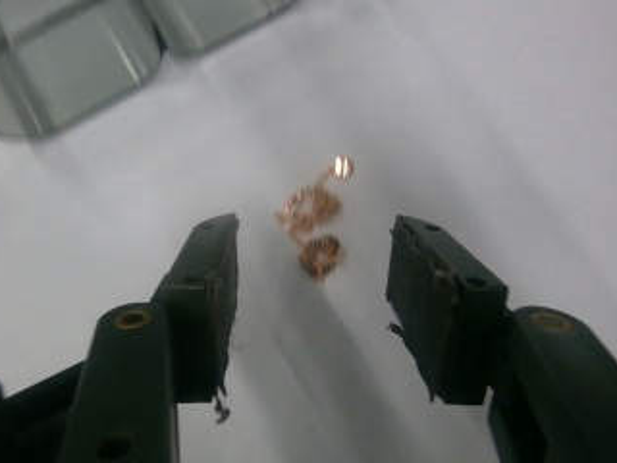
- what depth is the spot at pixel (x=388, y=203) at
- About 5.8 inches
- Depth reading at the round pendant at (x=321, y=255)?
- About 5.6 inches
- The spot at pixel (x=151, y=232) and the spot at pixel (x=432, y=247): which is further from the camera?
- The spot at pixel (x=151, y=232)
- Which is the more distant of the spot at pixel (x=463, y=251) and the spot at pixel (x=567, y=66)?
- The spot at pixel (x=567, y=66)
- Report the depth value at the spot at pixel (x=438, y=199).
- About 5.9 inches
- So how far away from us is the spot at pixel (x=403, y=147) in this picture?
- About 5.9 inches
